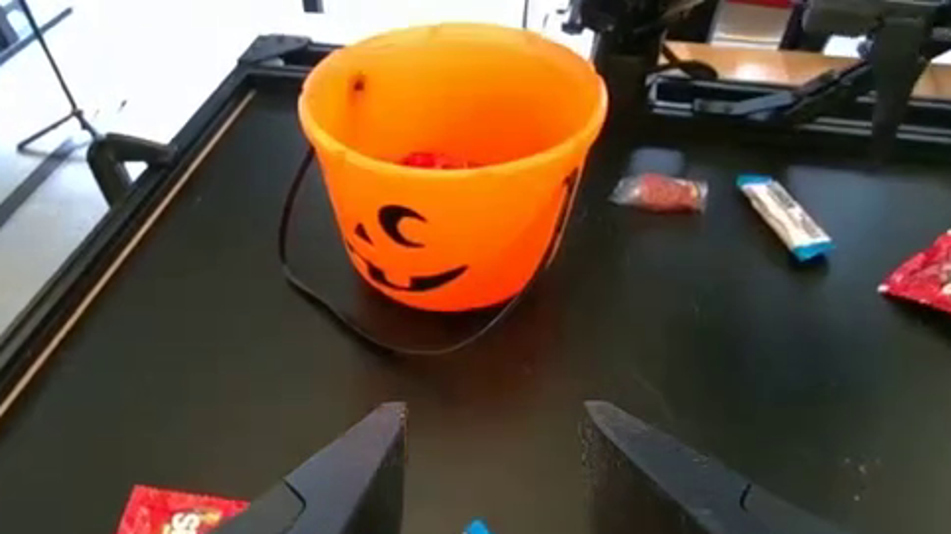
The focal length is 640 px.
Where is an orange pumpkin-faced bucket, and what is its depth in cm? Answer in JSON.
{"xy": [472, 93], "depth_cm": 44.7}
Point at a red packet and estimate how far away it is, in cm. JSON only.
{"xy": [168, 519], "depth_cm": 33.6}
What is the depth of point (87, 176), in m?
1.991
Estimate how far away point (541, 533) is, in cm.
33.6
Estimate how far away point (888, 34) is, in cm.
34.8
